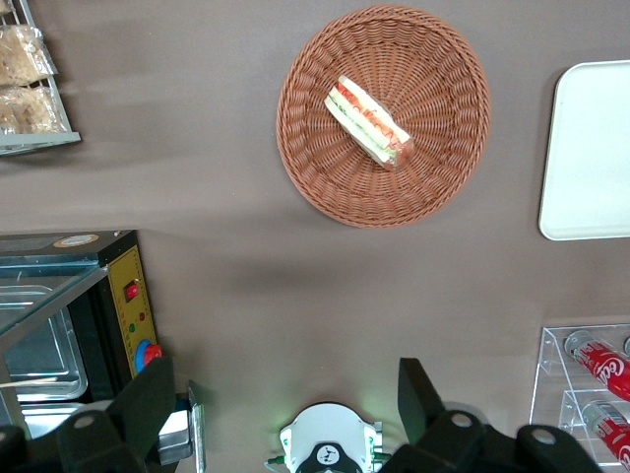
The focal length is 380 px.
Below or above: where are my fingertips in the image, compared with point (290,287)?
In the image, the fingertips are below point (290,287).
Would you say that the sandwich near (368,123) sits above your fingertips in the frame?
Yes.
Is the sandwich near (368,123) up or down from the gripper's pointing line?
You'd move up.
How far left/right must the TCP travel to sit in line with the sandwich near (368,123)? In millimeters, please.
Roughly 79 millimeters to the right.
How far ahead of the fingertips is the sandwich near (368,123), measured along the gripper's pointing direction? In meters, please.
0.350 meters forward.
